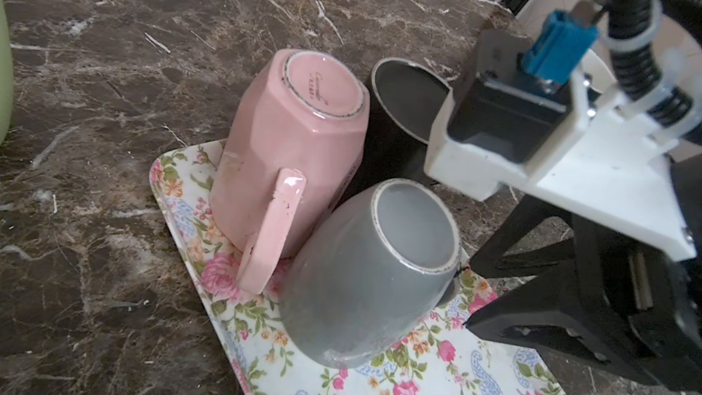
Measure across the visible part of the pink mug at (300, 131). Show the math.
Actual span ≈ 12.4 cm
Edges: (233, 243), (341, 63)
Span in pixels = √((341 - 233)² + (243 - 63)²) = 210 px
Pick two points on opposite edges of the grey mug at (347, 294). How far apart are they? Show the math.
Actual span ≈ 11.8 cm
Edges: (296, 346), (441, 201)
Span in pixels = √((441 - 296)² + (346 - 201)²) = 205 px
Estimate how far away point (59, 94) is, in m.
0.28
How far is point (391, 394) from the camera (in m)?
0.26
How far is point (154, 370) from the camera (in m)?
0.22
